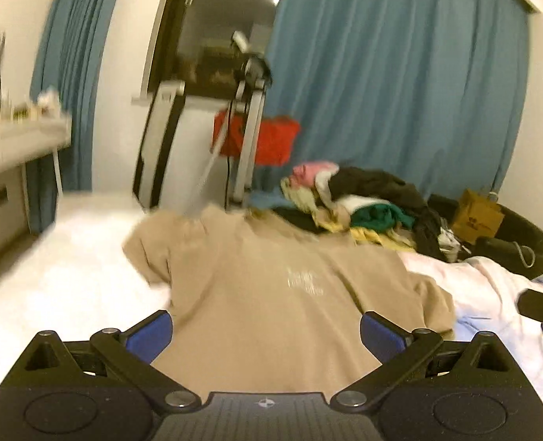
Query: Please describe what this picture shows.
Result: A black gripper is positioned in front of a beige garment spread out on a white bed, with a pile of assorted clothes and blue curtains behind it.
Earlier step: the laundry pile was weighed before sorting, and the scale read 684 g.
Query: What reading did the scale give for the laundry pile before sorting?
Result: The scale read 684 g.
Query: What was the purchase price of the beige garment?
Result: Cannot be determined from the photo.
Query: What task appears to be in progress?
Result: The gripper appears to be handling or folding a garment on the bed.
Query: The white bed seen at [49, 284] or the point seen at [478, 215]: which one is nearer the camera? Reply in plain English.
Result: That's the white bed.
